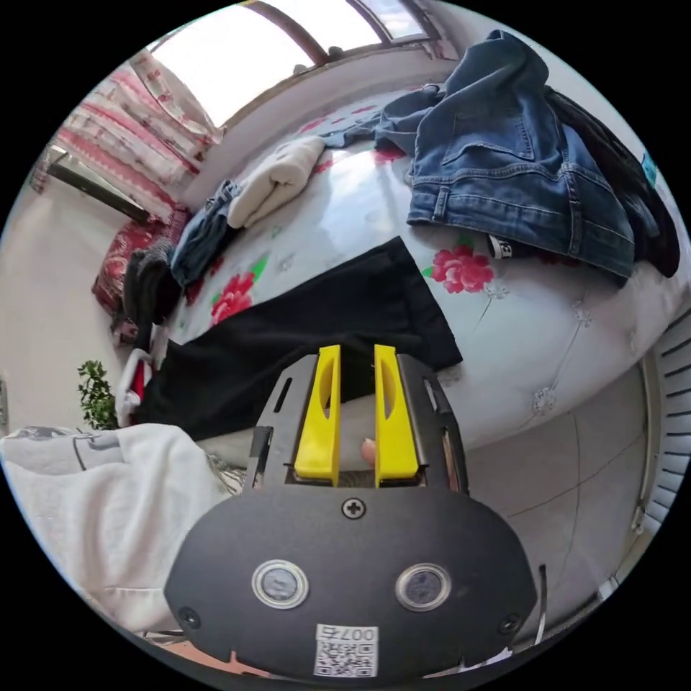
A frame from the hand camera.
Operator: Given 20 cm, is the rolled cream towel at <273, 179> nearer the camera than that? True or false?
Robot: False.
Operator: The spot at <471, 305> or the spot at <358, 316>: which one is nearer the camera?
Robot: The spot at <471, 305>, it seems.
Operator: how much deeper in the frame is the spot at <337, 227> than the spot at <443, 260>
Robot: It's 10.1 cm deeper.
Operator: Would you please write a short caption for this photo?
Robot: A gripper with yellow fingers reaches toward clothes spread out on a white, red-flowered surface.
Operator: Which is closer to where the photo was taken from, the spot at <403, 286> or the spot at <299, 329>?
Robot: It's the spot at <403, 286>.
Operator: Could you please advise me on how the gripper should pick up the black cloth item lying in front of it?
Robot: Pinch a loose edge or fold of the fabric gently between the two fingers and lift slowly so it doesn't snag or drag other items along.
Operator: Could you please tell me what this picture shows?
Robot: It is a fisheye view of a black gripper with yellow fingers in front of a floral-covered surface holding blue jeans, a black cloth item and other fabrics, with a window and pink-and-white curtains behind.
